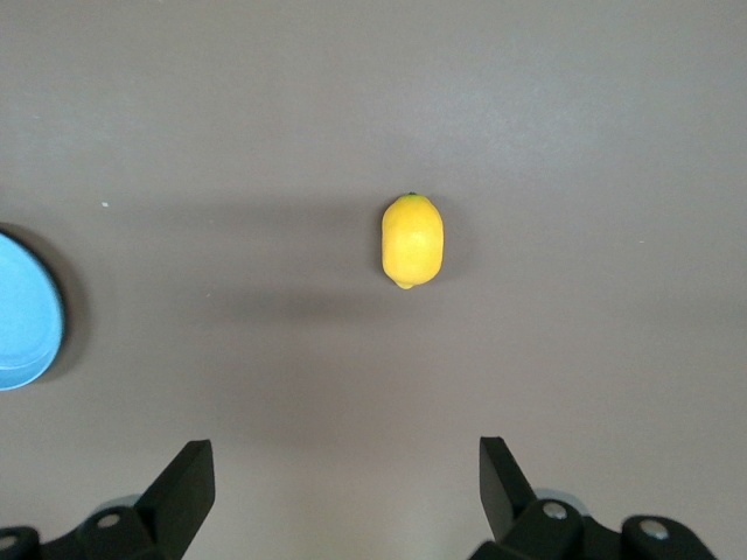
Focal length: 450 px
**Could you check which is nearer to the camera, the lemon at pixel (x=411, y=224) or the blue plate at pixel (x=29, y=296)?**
The lemon is in front.

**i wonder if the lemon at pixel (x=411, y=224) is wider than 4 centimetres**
yep

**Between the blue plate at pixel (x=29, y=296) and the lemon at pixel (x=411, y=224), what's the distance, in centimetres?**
Roughly 44.5 centimetres in a straight line.

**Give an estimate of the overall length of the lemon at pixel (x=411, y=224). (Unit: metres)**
0.087 metres or so.

